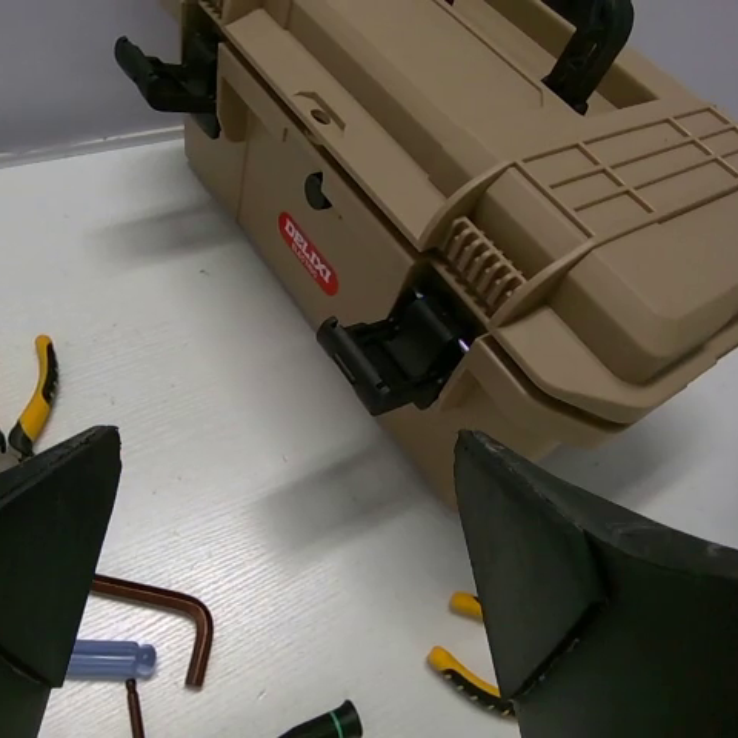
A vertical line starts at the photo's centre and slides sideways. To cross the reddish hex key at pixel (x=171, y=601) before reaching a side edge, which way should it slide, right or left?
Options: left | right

left

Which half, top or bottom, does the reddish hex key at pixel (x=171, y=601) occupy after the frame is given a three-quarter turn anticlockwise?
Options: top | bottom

top

